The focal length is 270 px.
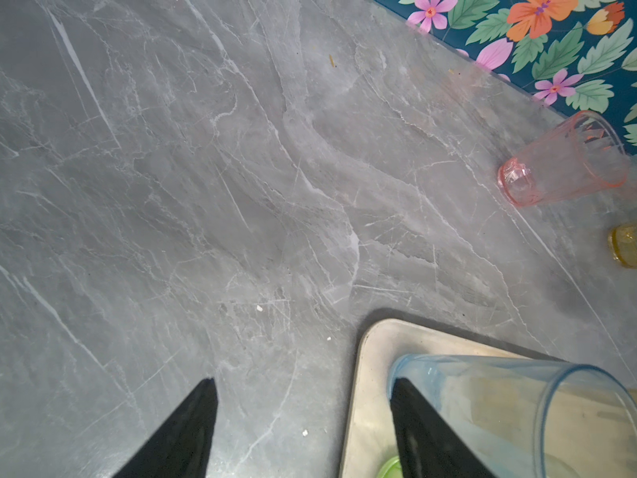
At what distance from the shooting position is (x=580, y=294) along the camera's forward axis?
0.376 m

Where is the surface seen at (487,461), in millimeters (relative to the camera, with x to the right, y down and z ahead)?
(90, 111, 146)

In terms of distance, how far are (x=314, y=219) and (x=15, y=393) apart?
25.2cm

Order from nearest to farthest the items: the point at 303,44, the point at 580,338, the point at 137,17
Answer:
1. the point at 137,17
2. the point at 303,44
3. the point at 580,338

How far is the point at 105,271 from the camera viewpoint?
0.666 ft

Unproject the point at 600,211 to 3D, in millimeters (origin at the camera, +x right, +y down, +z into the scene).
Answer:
(435, -40, 434)

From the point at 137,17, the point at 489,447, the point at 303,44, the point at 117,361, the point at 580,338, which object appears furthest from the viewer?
the point at 580,338

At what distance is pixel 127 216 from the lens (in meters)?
0.216

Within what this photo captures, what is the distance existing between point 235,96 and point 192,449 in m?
0.282

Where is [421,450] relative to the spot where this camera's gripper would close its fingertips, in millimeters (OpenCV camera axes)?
(33, 2, -20)

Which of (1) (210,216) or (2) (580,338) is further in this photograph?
(2) (580,338)

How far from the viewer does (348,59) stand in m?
0.335

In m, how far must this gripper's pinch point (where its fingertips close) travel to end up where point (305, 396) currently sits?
0.158

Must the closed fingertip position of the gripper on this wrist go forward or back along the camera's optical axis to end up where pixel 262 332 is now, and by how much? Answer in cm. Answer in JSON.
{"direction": "forward", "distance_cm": 13.8}

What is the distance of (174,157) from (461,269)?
0.325m

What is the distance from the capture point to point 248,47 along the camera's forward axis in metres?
0.292

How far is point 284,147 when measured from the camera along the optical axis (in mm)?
279

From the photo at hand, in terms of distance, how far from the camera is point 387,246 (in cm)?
29.3

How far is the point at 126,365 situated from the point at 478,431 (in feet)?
0.785

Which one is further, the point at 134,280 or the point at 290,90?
the point at 290,90

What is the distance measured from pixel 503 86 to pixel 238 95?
1.330ft

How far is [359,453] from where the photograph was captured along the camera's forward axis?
0.233 m

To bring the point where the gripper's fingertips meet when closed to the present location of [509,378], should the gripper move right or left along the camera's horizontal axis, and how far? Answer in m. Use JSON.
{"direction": "right", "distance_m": 0.113}

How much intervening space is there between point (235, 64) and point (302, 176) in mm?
133

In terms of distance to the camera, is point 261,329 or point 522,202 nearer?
point 261,329

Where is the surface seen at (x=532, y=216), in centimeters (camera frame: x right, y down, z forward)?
(29.2, -2.8, 38.0)

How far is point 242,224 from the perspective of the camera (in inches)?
9.71
